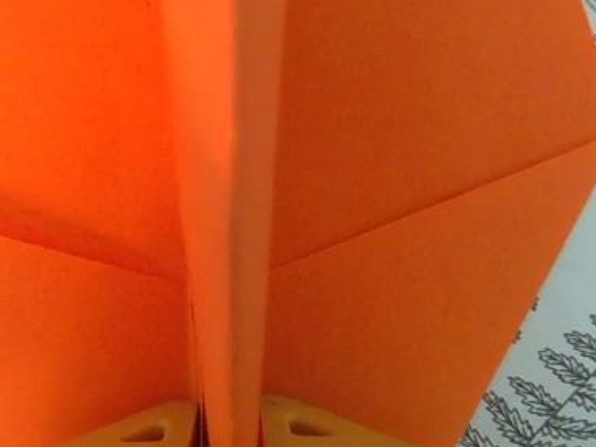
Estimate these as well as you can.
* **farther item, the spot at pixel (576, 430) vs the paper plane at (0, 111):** the spot at pixel (576, 430)
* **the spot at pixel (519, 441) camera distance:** 9.5 centimeters
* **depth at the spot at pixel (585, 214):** 8.8 centimeters
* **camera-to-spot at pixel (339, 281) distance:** 7.8 centimeters
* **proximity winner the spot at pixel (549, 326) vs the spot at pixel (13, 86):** the spot at pixel (13, 86)
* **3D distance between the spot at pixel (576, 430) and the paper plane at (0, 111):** 8.9 centimeters
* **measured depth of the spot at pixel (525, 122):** 7.9 centimeters
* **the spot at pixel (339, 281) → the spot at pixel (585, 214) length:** 3.6 centimeters
